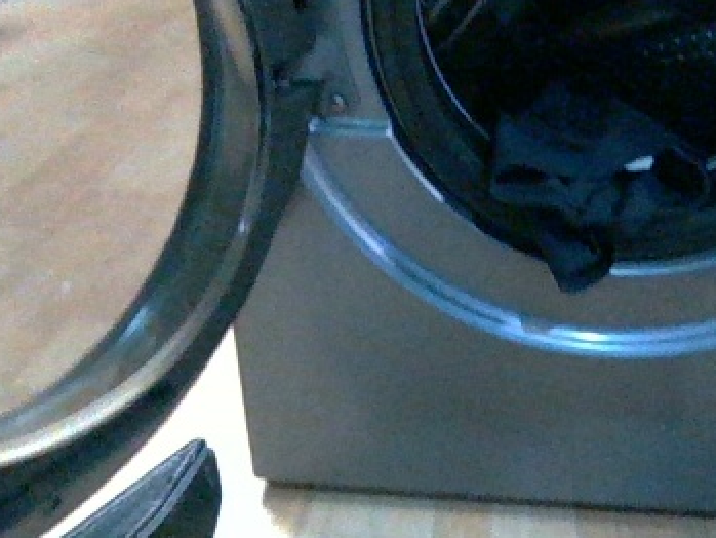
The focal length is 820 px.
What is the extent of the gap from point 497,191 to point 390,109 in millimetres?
98

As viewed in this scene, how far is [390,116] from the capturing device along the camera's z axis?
1.999ft

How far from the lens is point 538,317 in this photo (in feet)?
2.197

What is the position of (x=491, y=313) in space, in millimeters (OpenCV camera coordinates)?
(110, 36, 668)

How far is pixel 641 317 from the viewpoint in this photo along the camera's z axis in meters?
0.648

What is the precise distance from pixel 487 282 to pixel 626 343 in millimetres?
128

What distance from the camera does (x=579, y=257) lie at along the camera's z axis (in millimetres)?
604

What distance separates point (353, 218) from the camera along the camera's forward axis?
2.107 feet

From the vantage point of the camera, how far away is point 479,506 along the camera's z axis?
78.1cm

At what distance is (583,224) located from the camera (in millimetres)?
608

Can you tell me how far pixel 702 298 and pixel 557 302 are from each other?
0.117 meters

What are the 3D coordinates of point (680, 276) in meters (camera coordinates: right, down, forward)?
(0.255, 0.005, 0.624)

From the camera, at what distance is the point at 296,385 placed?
740 millimetres

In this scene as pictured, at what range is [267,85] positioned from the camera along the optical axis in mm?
501

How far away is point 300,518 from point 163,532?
28.55 inches

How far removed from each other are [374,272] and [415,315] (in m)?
0.051

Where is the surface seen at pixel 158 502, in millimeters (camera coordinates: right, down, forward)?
(-21, 24, 87)
